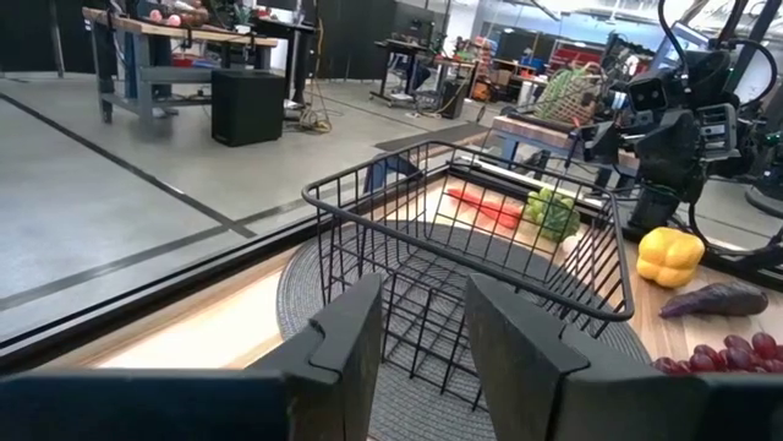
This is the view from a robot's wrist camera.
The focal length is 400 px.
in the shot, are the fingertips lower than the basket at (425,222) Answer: Yes.
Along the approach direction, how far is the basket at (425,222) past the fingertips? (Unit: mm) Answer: Roughly 429 mm ahead of the tips.
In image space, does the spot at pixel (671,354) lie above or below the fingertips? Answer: The spot at pixel (671,354) appears below the fingertips in the photo.
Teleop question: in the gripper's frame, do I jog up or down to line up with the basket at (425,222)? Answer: It's down.
